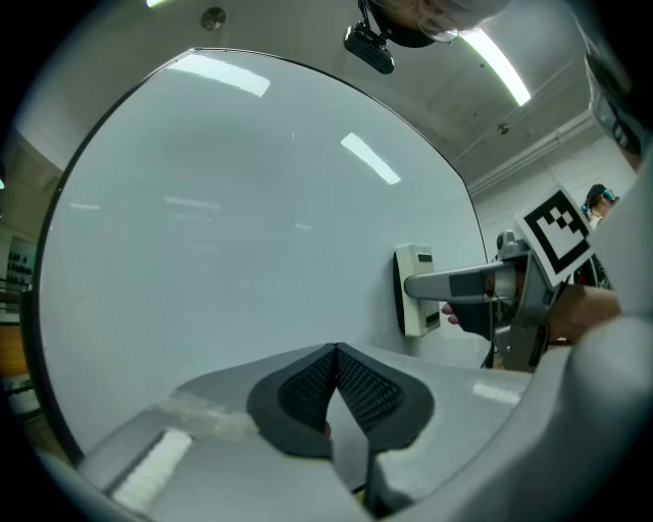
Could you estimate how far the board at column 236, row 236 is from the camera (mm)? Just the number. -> 115
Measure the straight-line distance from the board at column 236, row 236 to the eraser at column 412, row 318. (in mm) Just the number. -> 195
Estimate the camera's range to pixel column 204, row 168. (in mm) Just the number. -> 108
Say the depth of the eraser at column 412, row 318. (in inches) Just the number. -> 6.1
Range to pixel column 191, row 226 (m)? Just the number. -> 0.098
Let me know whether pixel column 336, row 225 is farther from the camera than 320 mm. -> nope
